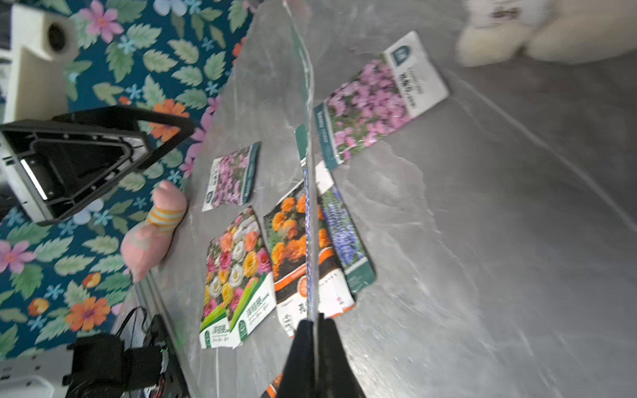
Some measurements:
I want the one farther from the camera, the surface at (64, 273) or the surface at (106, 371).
The surface at (64, 273).
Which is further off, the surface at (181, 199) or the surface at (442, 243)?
The surface at (181, 199).
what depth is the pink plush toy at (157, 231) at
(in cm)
58.6 centimetres.
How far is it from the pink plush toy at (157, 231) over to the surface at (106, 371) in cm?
25.1 centimetres.
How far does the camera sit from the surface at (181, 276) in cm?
55.6 centimetres.
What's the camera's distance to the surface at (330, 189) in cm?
36.1 centimetres.
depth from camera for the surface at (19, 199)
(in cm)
17.1 centimetres.
